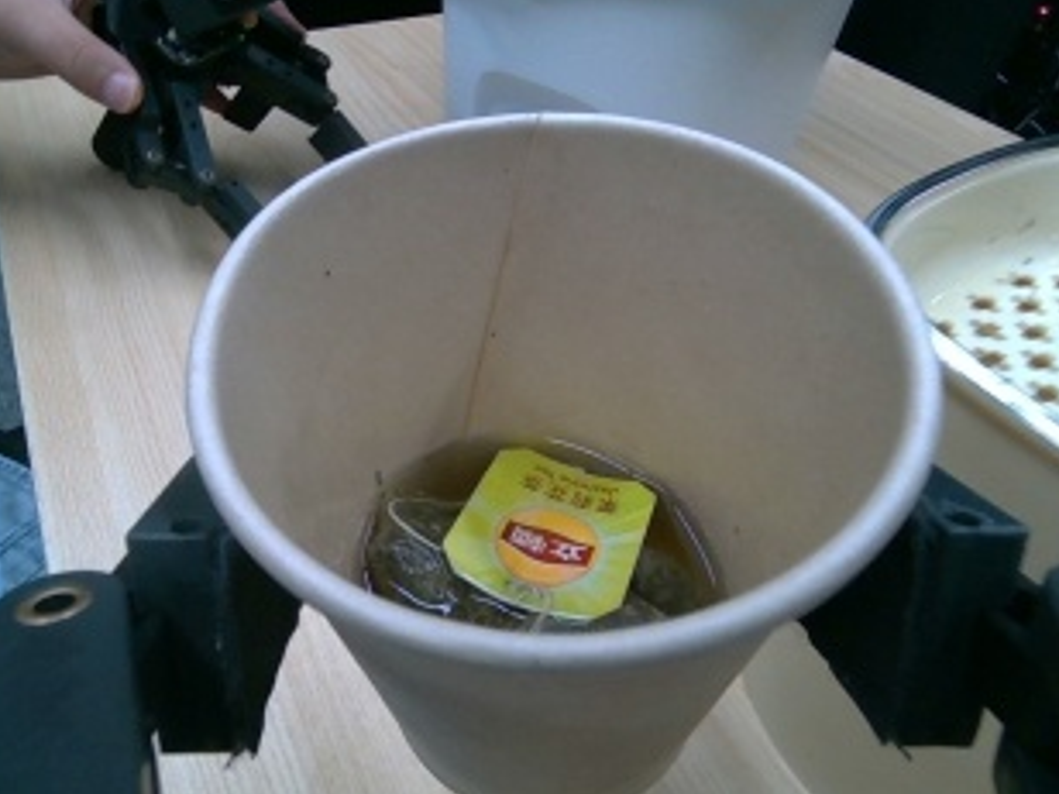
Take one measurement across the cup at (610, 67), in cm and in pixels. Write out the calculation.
True size ~ 16.9 cm
Endpoints: (448, 67), (820, 67)
Apparent size = 820 - 448 = 372 px
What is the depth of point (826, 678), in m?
0.18
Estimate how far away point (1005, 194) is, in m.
0.18
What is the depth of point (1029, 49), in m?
1.65
